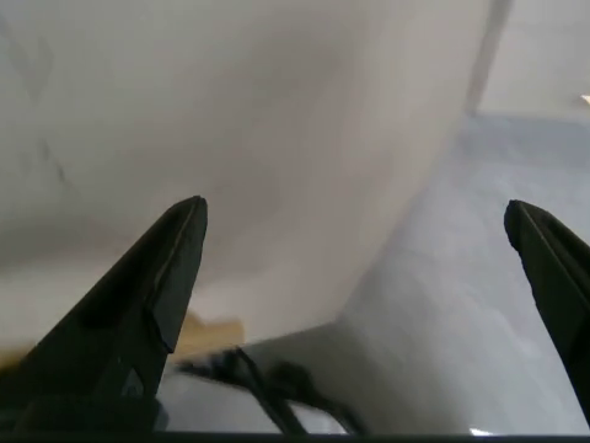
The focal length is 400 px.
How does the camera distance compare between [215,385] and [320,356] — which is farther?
[320,356]

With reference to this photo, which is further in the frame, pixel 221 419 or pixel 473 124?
pixel 473 124

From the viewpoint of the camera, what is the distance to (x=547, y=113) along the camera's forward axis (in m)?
0.52

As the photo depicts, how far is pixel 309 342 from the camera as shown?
2.332ft

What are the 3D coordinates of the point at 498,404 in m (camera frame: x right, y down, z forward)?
(0.313, 0.282, 0.595)

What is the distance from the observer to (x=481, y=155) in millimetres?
655

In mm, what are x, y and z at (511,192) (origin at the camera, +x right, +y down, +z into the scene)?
(359, -48, 638)

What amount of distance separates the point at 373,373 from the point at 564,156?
1.557 ft

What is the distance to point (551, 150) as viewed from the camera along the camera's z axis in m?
0.62

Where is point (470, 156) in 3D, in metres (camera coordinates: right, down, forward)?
(0.297, -0.110, 0.660)

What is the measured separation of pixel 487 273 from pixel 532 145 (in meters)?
0.23

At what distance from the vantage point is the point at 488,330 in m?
0.62

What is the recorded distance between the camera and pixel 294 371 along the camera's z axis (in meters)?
0.71

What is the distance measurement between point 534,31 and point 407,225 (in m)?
0.37

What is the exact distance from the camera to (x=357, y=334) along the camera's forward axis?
2.245 feet

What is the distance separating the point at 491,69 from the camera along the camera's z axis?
45.4cm

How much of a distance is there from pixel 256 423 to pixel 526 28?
1.667 feet

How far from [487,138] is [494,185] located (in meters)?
0.08

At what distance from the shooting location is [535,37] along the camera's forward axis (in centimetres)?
38.5

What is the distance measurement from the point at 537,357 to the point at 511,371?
0.145 feet
